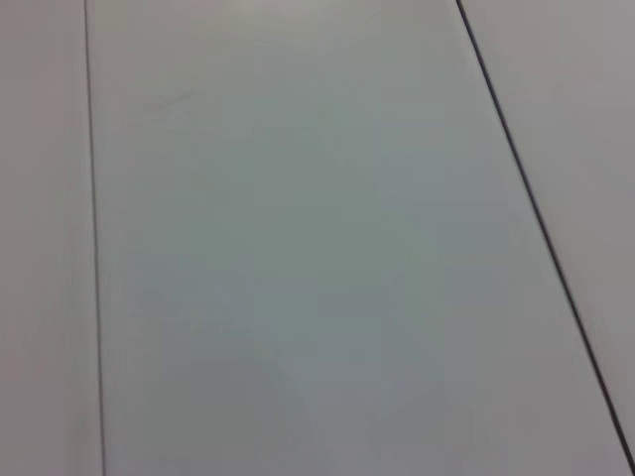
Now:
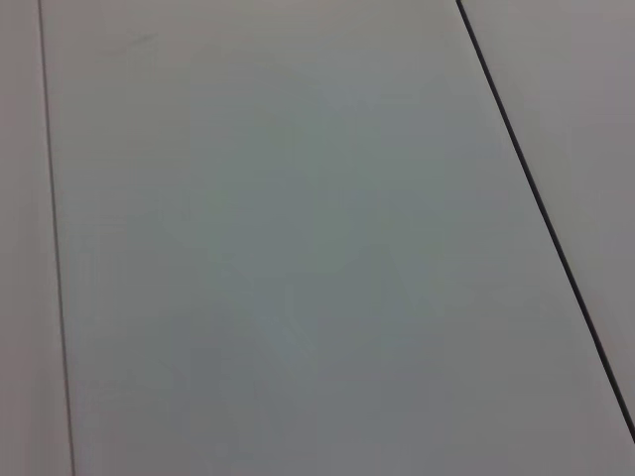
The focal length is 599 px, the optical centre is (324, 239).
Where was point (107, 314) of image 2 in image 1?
[144, 361]
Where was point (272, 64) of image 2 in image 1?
[304, 126]
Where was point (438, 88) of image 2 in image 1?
[461, 154]
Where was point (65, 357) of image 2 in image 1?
[103, 401]
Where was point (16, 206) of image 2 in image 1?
[61, 255]
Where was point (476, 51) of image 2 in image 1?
[499, 119]
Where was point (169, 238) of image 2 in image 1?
[203, 289]
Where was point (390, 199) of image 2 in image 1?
[414, 260]
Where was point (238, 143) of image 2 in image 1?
[271, 200]
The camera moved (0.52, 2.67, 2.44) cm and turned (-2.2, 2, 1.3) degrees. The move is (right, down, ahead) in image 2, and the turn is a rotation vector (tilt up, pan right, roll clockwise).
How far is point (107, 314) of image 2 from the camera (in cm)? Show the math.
Same point in image 1: (144, 361)
Lens distortion: small
Without the rotation = (144, 361) rotated by (2.2, -2, -1.3) degrees = (125, 343)
Shift in y = 343 - 314 = 29 px
Pixels from centre = 343 - 239 = 104 px
Depth = (focal length * move down - pixels from centre * move ahead) / shift = (599 * 2.67 - 104 * 2.44) / 29 = (1599.33 - 253.76) / 29 = 1345.57 / 29 = 46.4 cm
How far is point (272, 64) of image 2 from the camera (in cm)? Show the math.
Same point in image 1: (304, 126)
Lens distortion: small
Without the rotation = (304, 126) rotated by (2.2, -2, -1.3) degrees = (280, 102)
Shift in y = 102 - 64 = 38 px
Pixels from centre = 102 - 239 = -137 px
Depth = (focal length * move down - pixels from centre * move ahead) / shift = (599 * 2.67 - (-137) * 2.44) / 38 = (1599.33 - (-334.28)) / 38 = 1933.61 / 38 = 50.9 cm
